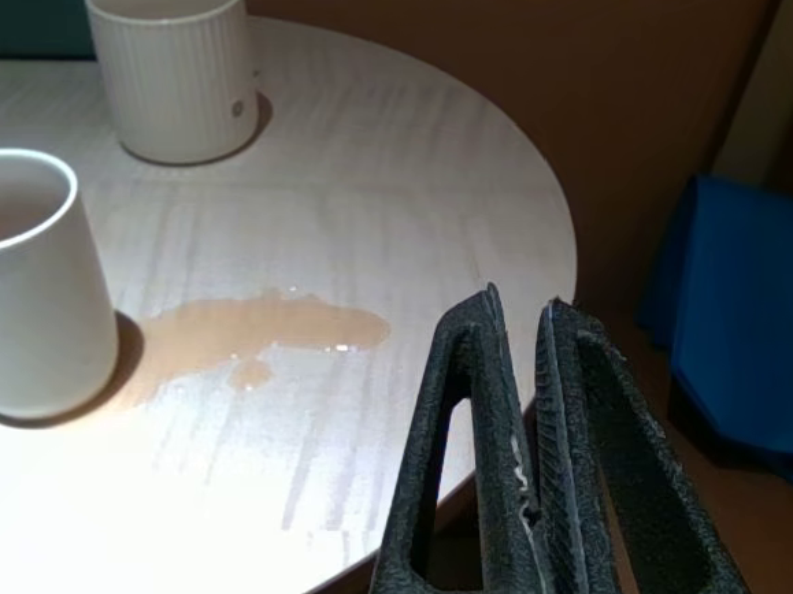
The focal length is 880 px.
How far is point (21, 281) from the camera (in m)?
0.34
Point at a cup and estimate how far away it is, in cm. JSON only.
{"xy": [144, 41], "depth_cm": 49.6}
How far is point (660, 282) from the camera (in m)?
0.83
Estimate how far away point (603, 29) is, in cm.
77.2
